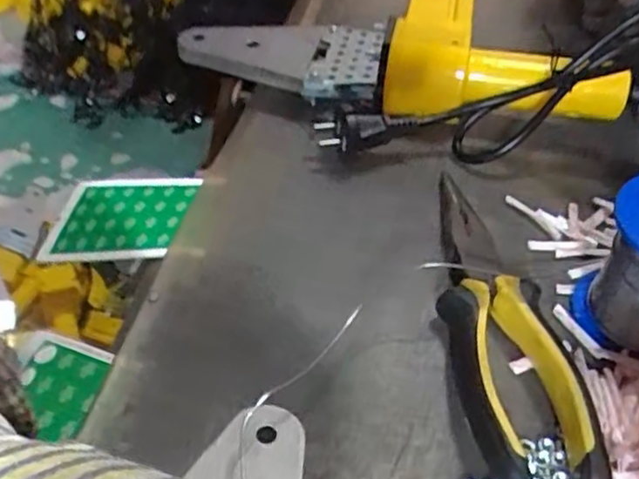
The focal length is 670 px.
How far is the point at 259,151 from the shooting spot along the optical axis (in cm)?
38.7

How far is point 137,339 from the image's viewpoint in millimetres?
283

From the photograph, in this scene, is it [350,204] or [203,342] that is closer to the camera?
[203,342]

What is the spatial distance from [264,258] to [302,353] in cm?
5.8

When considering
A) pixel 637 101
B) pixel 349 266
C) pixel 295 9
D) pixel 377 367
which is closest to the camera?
pixel 377 367

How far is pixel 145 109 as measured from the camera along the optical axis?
194.7 centimetres

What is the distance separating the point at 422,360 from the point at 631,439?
8.5 cm

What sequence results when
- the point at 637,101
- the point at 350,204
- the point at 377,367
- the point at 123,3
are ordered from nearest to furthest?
the point at 377,367, the point at 350,204, the point at 637,101, the point at 123,3

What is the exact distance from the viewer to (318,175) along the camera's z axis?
369 millimetres

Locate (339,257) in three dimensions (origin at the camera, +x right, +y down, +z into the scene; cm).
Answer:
(1.0, 0.9, 32.3)

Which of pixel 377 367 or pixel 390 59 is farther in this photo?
pixel 390 59

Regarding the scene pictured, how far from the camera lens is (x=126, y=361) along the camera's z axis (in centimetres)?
27.8

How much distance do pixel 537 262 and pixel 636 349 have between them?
6.9 centimetres

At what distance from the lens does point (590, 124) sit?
413 mm

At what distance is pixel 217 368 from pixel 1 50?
2272 millimetres

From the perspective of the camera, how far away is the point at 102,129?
1.89m

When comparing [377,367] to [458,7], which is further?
[458,7]

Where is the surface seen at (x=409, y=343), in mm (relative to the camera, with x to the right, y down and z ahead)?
(39, 45, 289)

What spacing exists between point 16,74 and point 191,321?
1.99 metres

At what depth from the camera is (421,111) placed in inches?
14.94

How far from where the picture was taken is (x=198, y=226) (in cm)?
34.3

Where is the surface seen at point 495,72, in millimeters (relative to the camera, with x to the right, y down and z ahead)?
(100, -95, 381)

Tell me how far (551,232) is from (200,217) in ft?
0.59
